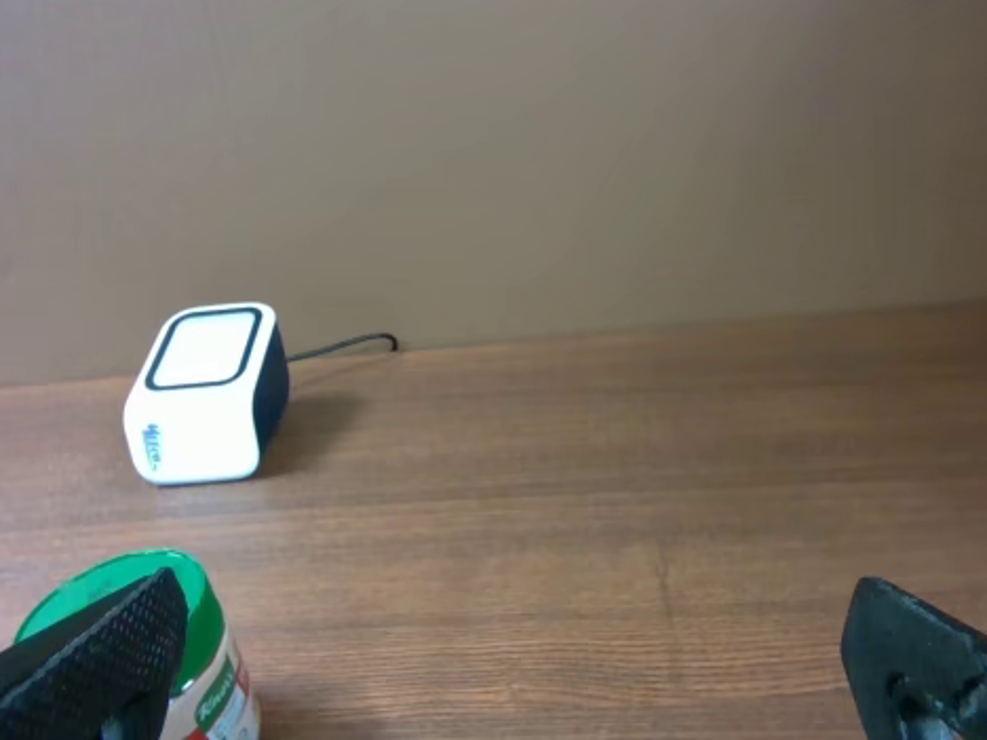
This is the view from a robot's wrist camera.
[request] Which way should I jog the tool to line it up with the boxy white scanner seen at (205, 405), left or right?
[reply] left
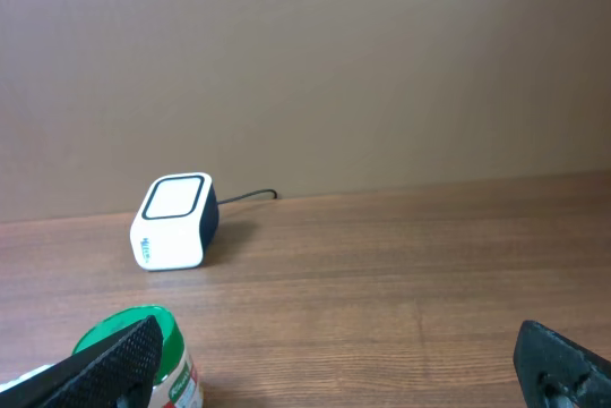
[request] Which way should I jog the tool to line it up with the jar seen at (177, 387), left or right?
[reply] left
